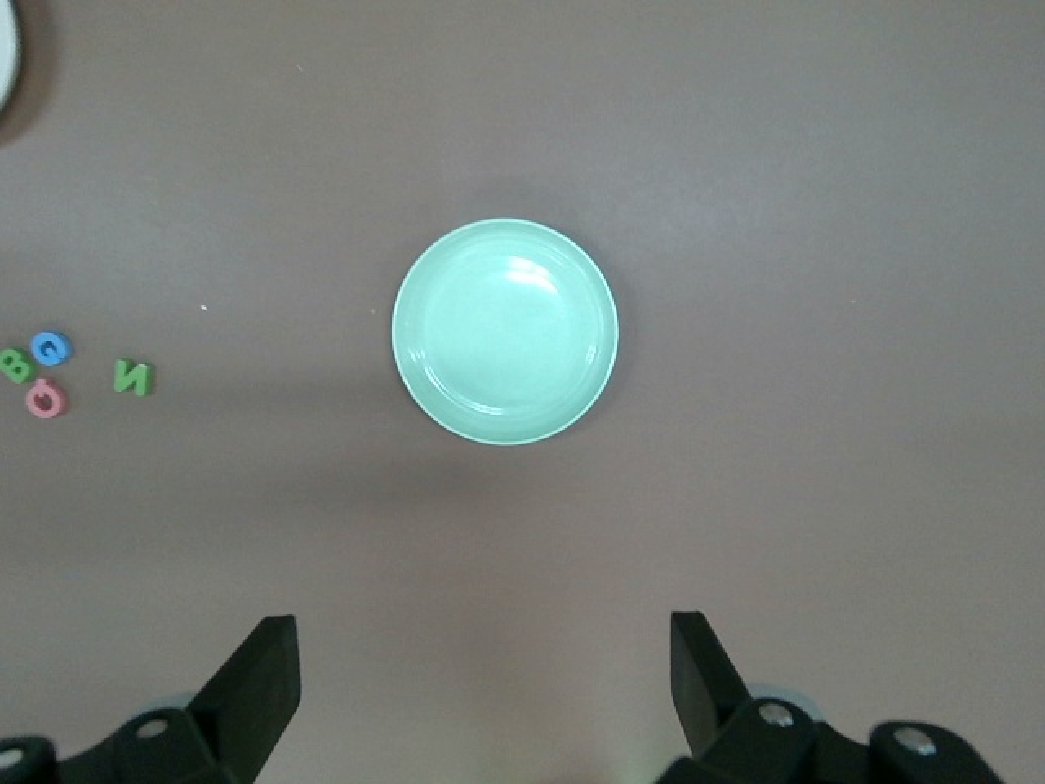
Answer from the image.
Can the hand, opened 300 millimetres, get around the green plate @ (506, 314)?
yes

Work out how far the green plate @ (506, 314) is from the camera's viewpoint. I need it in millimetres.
571 millimetres

